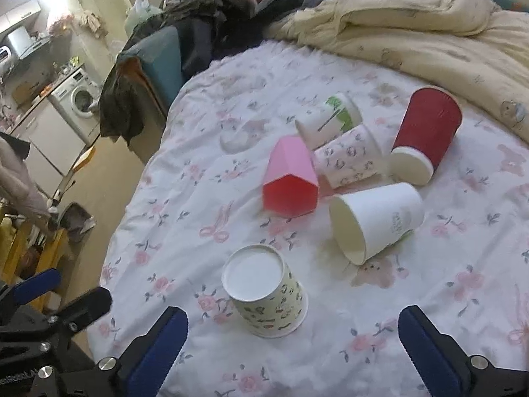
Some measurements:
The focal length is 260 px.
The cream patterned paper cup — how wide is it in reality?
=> ~2.1 in
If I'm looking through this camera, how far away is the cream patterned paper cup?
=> ~7.5 in
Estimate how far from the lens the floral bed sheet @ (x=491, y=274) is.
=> ~8.1 in
